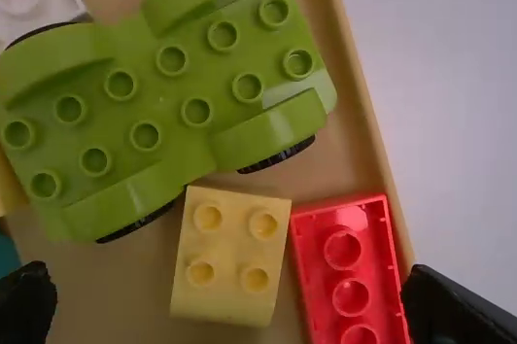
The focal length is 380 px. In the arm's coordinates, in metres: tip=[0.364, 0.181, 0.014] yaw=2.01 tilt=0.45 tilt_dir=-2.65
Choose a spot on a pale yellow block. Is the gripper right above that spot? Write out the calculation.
Pale yellow block: at (230, 256)
Spot straight below the gripper: (228, 261)
Offset right in the image ≈ 0.001 m
Offset up in the image ≈ 0.002 m
Image right, in the arm's axes = (cos(yaw), sin(yaw)) = (cos(2.01), sin(2.01)) = (-0.425, 0.905)
Image up, in the arm's axes = (-sin(yaw), cos(yaw)) = (-0.905, -0.425)
Move = offset right × image right + offset up × image up = 0.001 × (-0.425, 0.905) + 0.002 × (-0.905, -0.425) = (-0.002, 0.000) m
New position = tip + move = (0.364, 0.181) + (-0.002, 0.000) = (0.362, 0.181) m
Length of the move = √((-0.002)² + 0.000²) = 0.002 m
Lined up (within 0.02 m)? 0.002 < 0.02, so yes
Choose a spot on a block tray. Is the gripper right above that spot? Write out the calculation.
Block tray: at (110, 293)
Spot straight below the gripper: (228, 261)
Offset right in the image ≈ -0.042 m
Offset up in the image ≈ -0.017 m
Image right, in the arm's axes = (cos(yaw), sin(yaw)) = (cos(2.01), sin(2.01)) = (-0.425, 0.905)
Image up, in the arm's axes = (-sin(yaw), cos(yaw)) = (-0.905, -0.425)
Move = offset right × image right + offset up × image up = -0.042 × (-0.425, 0.905) + (-0.017) × (-0.905, -0.425) = (0.033, -0.031) m
New position = tip + move = (0.364, 0.181) + (0.033, -0.031) = (0.397, 0.150) m
Length of the move = √(0.033² + (-0.031)²) = 0.045 m
Lined up (within 0.02 m)? 0.045 ≥ 0.02, so no
